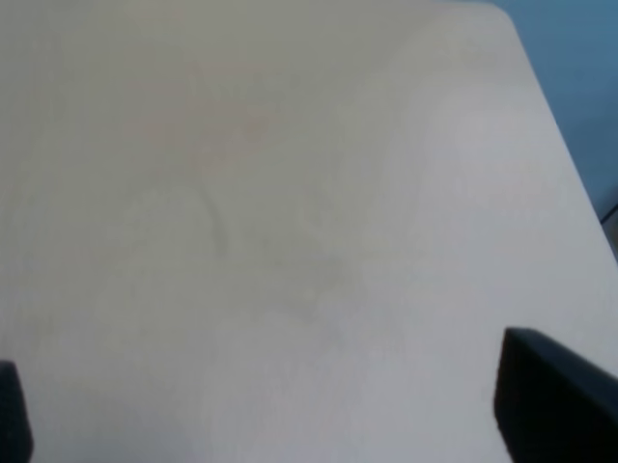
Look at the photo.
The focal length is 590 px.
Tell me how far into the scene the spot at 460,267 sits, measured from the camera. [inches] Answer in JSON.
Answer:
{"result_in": 18.1}
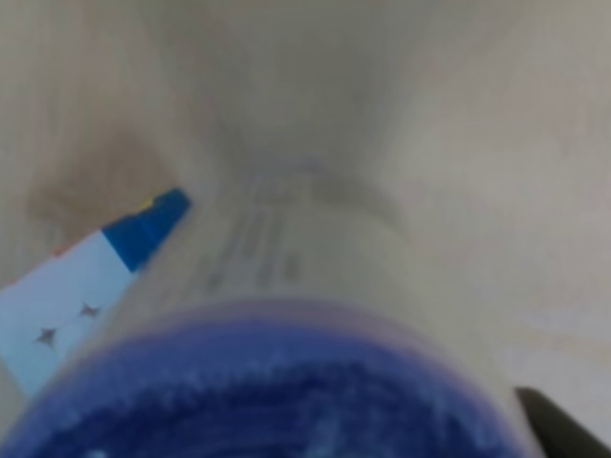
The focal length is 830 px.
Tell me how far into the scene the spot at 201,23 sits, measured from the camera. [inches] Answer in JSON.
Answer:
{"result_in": 11.6}
